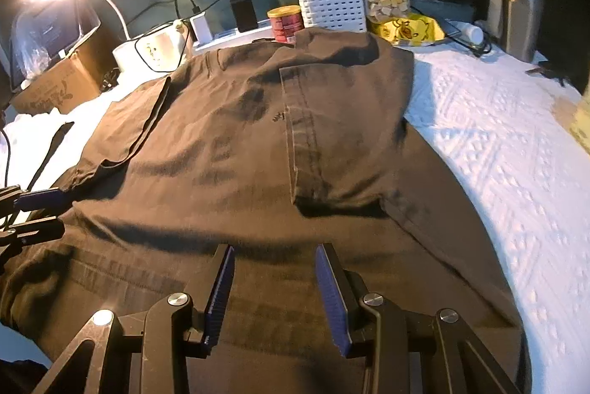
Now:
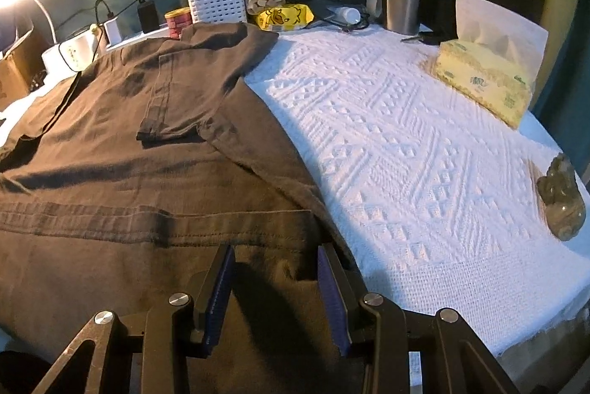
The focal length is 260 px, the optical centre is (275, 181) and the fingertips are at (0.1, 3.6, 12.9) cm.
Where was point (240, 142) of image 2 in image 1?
[440, 230]
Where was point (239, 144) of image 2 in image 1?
[439, 233]
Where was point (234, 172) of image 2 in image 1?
[436, 272]
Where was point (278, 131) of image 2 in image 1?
[476, 219]
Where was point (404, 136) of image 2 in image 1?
[561, 219]
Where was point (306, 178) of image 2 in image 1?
[504, 283]
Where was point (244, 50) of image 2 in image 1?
[393, 77]
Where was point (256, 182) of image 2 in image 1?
[460, 285]
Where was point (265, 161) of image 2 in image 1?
[472, 261]
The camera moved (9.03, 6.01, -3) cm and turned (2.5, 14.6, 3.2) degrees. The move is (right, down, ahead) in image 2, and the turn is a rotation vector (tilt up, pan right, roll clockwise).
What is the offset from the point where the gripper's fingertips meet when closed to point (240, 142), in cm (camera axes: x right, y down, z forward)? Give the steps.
Match in image 1: (440, 230)
Lens distortion: too large to triangulate
Depth ≈ 18.5 cm
Right of the camera = (x - centre x) × depth / focal length = (240 - 275) × 18.5 / 260 = -2.5 cm
Down from the camera = (y - centre y) × depth / focal length = (142 - 181) × 18.5 / 260 = -2.8 cm
From the fingertips = (right, down, depth) - fingertips = (-2.5, -2.8, 18.5) - (0.1, 3.6, 12.9) = (-2.6, -6.4, 5.6) cm
Between the fingers? no
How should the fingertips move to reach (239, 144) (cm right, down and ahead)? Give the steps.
Match in image 1: (439, 233)
Lens distortion: too large to triangulate
Depth ≈ 18.4 cm
Right of the camera = (x - centre x) × depth / focal length = (239 - 275) × 18.4 / 260 = -2.5 cm
Down from the camera = (y - centre y) × depth / focal length = (144 - 181) × 18.4 / 260 = -2.6 cm
From the fingertips = (right, down, depth) - fingertips = (-2.5, -2.6, 18.4) - (0.1, 3.6, 12.9) = (-2.6, -6.2, 5.5) cm
Between the fingers? no
